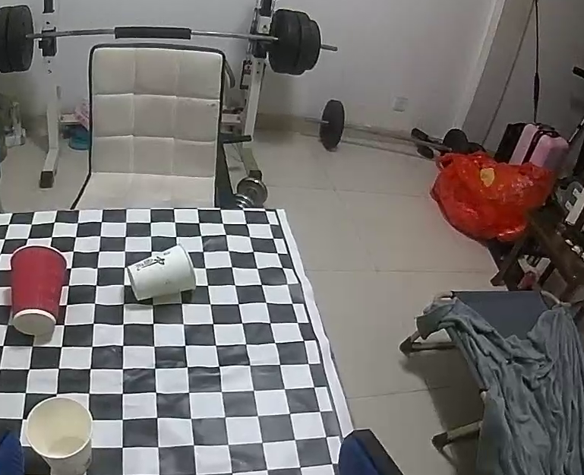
Find the depth of the point at (324,87). Answer in m.
Looks like 2.72 meters.
What is the distance between the camera and the point at (481,28), in m?
Close to 2.68 meters.
Less than 6 meters between the lens and the point at (531,59)? Return a boolean.
True
depth of the point at (77,173)
Answer in m.
Maybe 2.07 meters.
Compare the depth of the point at (475,115) and the point at (535,358); which is closer to the camera?
It's the point at (535,358).
Please give distance of the point at (531,59) from the point at (190,275). Answer in m.
I'd say 3.16 meters.
How far does the point at (190,275) lie from the point of view of this shot, in m?
Its depth is about 0.68 meters.
Between the point at (481,28) and the point at (535,358), how far is it, in m?
Estimated: 2.15 meters.
